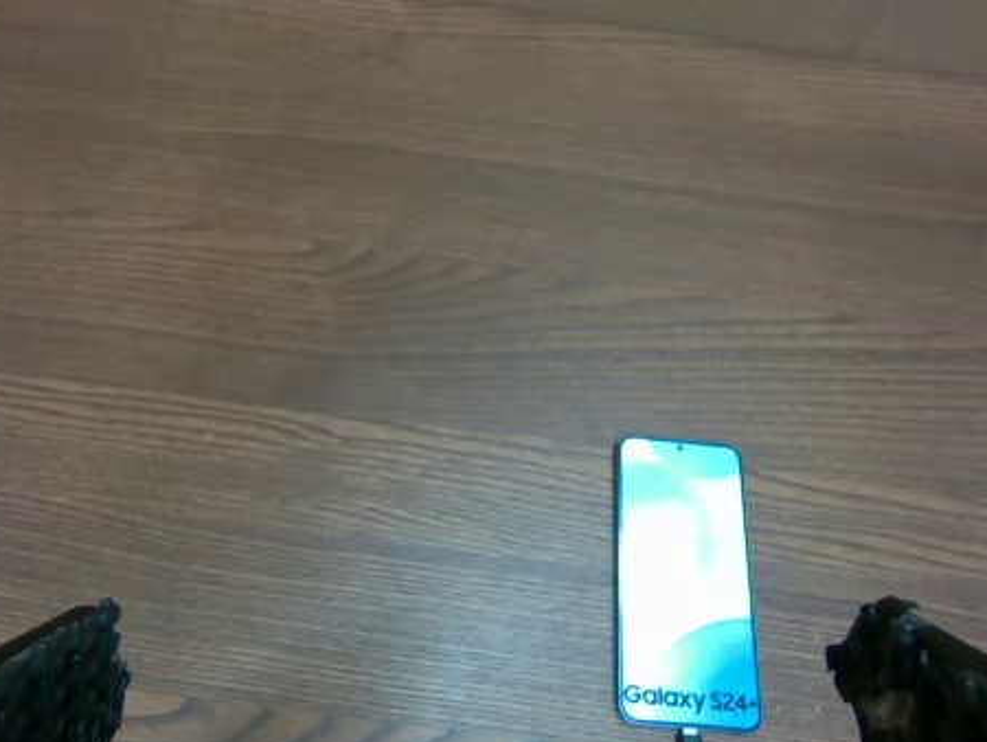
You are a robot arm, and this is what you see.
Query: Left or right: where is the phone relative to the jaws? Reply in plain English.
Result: That's right.
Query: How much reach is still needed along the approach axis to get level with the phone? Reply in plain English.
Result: Around 0.216 m to go.
